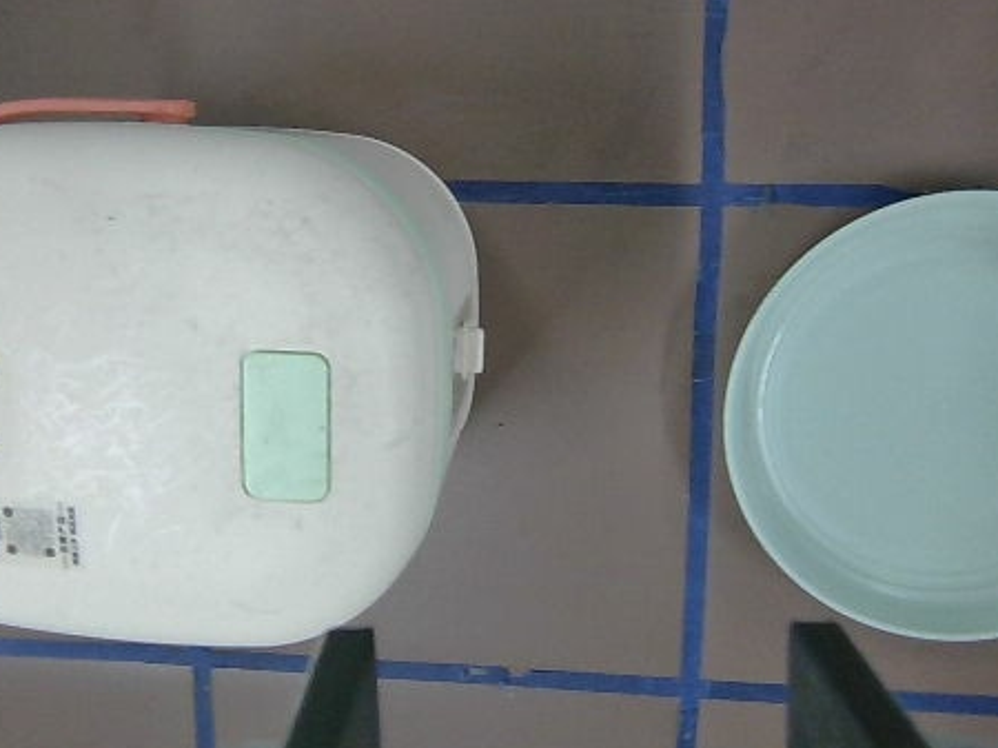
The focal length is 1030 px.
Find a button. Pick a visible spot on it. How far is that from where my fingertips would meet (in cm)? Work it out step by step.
Where the fingertips would meet: at (581, 680), depth ≈ 16.0 cm
Button: at (284, 385), depth ≈ 29.4 cm
Forward = object depth - fingertip depth = 29.4 - 16.0 = 13.4 cm
Right of the fingertips ≈ -7.6 cm
Down from the fingertips ≈ -3.4 cm
Distance = sqrt(forward^2 + right^2 + down^2) = sqrt(13.4^2 + (-7.6)^2 + (-3.4)^2) = 15.8 cm
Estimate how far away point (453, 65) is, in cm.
45.6
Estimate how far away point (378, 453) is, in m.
0.300
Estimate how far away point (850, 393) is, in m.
0.456
